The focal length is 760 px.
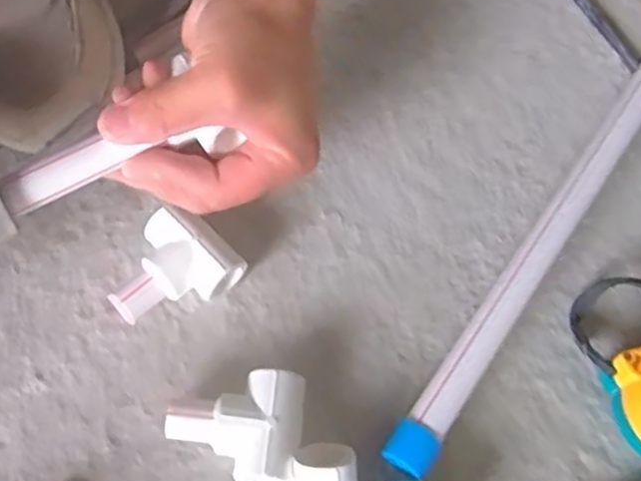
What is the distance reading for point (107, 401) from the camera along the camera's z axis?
392 millimetres

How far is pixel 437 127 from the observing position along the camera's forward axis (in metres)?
0.486

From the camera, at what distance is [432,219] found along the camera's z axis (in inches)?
17.92

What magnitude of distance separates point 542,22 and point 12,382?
1.346ft

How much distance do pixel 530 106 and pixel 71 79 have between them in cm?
28.5

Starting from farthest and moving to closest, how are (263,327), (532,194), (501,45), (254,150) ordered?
(501,45), (532,194), (263,327), (254,150)

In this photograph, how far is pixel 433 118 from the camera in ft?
1.603

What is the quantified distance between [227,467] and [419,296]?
14.2 cm

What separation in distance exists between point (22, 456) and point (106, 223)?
13.5cm

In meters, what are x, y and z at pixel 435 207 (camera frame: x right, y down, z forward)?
(0.069, -0.020, 0.460)

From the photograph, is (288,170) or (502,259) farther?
(502,259)

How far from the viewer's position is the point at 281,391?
1.216ft

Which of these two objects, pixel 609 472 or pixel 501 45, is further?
pixel 501 45

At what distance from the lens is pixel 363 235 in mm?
447

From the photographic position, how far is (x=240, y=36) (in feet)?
1.122

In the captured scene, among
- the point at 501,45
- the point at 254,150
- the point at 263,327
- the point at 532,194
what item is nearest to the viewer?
the point at 254,150

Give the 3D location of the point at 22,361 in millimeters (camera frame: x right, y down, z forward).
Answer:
(-158, 64, 396)

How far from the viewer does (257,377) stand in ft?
1.245

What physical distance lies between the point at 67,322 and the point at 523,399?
24.9 cm

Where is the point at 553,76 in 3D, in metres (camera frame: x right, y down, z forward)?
(0.154, -0.109, 0.509)

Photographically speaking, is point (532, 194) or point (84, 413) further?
point (532, 194)

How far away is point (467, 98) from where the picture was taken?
1.628 ft

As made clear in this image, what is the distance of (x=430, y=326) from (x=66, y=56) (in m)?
0.254
